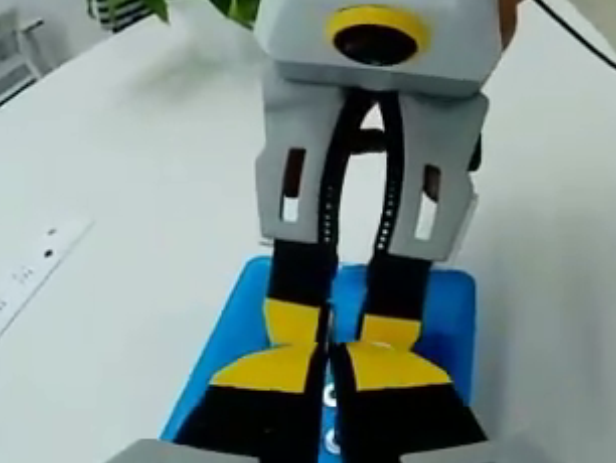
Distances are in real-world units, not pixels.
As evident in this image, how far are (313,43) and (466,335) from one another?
0.143m

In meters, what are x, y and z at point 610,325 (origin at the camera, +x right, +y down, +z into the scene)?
(0.182, 0.067, 0.209)

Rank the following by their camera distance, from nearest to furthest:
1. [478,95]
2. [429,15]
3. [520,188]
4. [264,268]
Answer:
[429,15] → [478,95] → [264,268] → [520,188]

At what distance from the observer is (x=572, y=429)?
0.173 metres

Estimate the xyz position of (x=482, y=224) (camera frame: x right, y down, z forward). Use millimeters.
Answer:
(128, -2, 297)

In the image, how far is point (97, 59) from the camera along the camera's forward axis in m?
0.861

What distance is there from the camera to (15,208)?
42.1 centimetres

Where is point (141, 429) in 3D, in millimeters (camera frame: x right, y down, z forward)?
(-97, 121, 219)

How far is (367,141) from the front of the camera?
0.181 metres

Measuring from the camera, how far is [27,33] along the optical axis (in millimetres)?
2101

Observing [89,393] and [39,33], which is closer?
[89,393]

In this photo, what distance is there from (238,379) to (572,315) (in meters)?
0.220

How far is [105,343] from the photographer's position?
26.9 cm

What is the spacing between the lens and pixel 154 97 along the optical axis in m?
0.590

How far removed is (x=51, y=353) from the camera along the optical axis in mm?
265

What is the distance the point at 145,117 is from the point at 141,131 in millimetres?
41

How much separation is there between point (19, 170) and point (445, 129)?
57.8 cm

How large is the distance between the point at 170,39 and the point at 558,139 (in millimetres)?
829

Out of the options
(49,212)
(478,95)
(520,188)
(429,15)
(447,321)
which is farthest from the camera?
(49,212)

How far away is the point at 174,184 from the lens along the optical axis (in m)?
0.403

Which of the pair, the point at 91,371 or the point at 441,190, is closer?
the point at 441,190

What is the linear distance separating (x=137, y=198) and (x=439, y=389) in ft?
1.220
